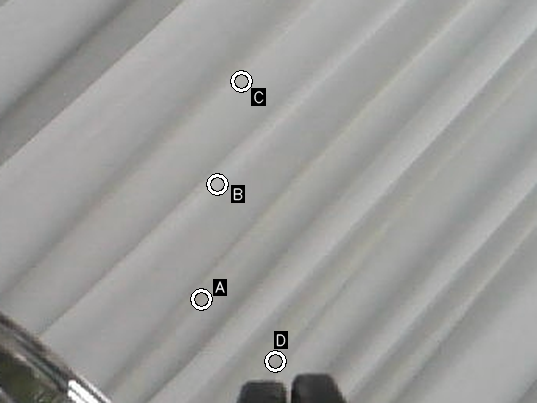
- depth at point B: 80.1 centimeters
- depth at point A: 81.8 centimeters
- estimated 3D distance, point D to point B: 20.3 centimeters
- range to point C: 80.9 centimeters
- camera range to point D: 83.0 centimeters
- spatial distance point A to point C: 23.3 centimeters
